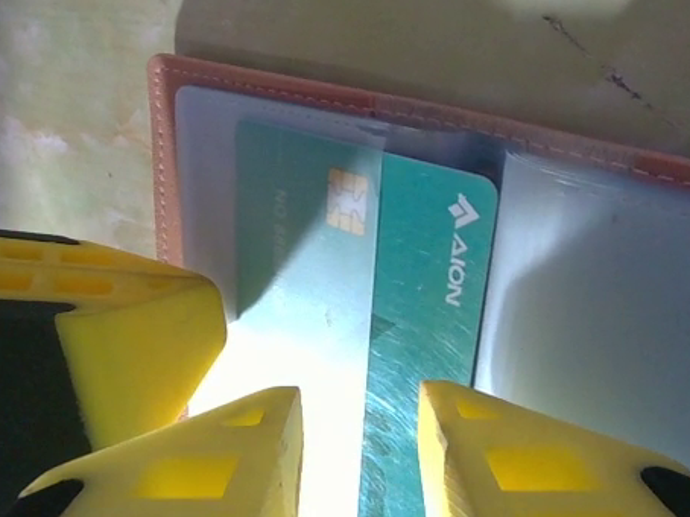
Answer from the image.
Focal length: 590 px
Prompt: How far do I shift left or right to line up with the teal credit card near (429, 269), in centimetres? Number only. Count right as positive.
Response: +1.2

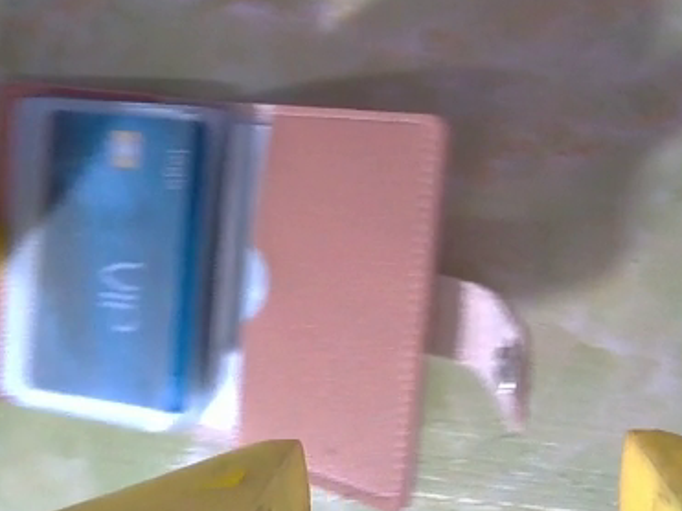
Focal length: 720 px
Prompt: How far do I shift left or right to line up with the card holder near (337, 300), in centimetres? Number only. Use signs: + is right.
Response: -3.3

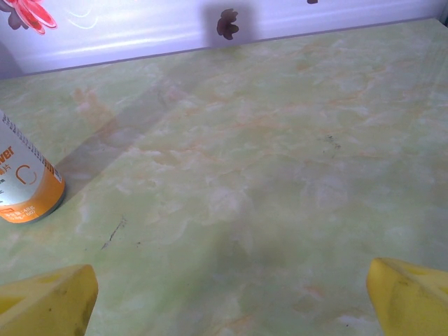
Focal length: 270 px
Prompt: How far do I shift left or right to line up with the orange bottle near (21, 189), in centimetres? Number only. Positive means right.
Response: -15.3

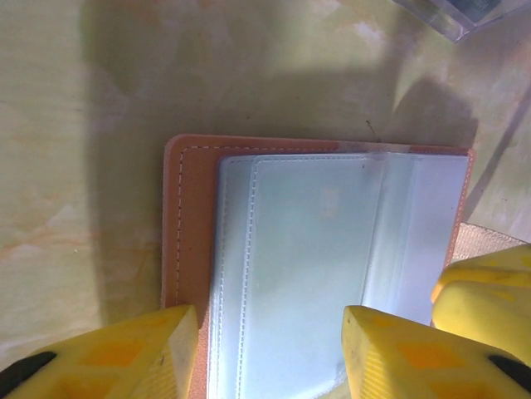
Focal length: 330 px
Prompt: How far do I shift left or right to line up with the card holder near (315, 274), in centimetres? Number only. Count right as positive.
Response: +1.5

